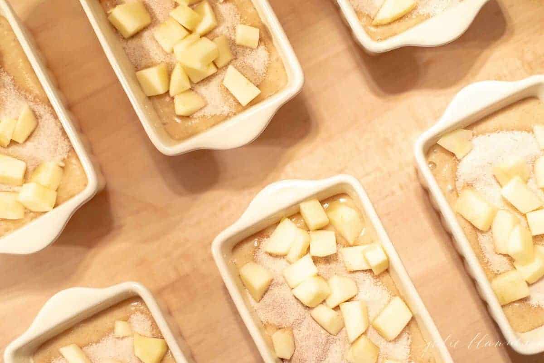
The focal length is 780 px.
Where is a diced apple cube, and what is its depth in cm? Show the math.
Pixel: (392, 319)
Edges: (381, 335), (404, 302)
Apparent span = √((404 − 381)² + (335 − 302)²) = 40 px
Real span ≈ 1.7 cm
Depth = focal length × real span / apparent span = 780 × 1.7 / 40 = 33.1 cm
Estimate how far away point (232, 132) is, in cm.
32.2
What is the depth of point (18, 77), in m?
0.343
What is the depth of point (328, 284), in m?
0.336
